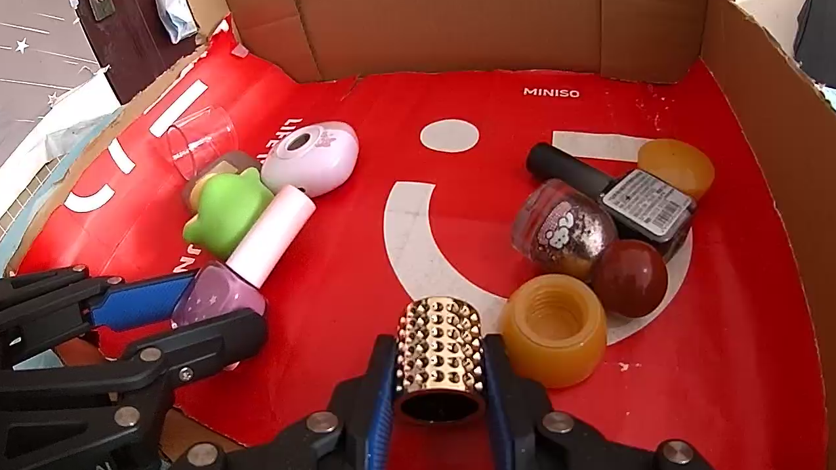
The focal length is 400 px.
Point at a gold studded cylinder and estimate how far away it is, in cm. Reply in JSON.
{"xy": [441, 354], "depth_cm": 10.2}
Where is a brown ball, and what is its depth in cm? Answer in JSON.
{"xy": [631, 280], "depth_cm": 11.7}
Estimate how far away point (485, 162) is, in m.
0.197
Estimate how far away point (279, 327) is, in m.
0.149
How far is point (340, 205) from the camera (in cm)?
18.9
